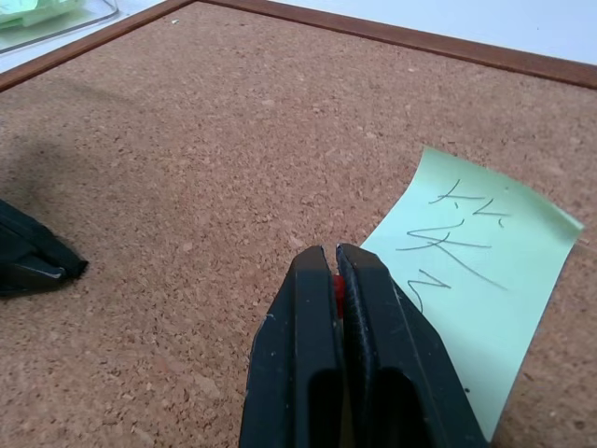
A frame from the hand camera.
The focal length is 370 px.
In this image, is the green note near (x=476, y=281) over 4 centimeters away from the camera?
yes
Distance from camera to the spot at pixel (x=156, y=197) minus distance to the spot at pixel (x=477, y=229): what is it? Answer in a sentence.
The spot at pixel (x=156, y=197) sits 2.3 centimeters further back.
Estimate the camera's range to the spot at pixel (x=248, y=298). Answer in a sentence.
I'd say 10.7 centimeters.
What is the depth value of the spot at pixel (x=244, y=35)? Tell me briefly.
Depth: 22.9 centimeters.
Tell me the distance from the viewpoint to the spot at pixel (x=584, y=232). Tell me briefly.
11.1 centimeters or so.
